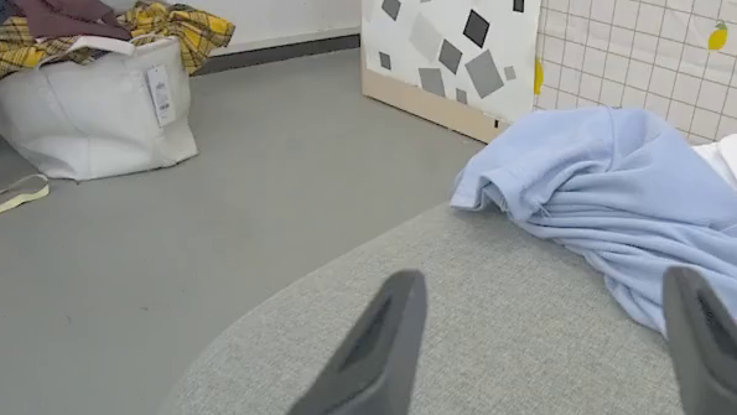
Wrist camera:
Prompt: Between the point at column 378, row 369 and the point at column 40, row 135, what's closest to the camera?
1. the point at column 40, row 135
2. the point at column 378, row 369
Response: 2

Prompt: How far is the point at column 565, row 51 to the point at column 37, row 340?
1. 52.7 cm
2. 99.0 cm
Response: 2

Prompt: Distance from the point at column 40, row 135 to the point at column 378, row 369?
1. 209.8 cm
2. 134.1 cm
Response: 2

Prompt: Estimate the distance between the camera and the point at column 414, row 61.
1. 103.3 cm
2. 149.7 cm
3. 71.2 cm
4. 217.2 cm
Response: 2

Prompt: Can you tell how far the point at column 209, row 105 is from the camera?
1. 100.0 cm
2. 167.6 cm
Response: 2

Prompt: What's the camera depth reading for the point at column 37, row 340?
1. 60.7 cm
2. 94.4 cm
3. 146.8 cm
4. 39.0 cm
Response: 2

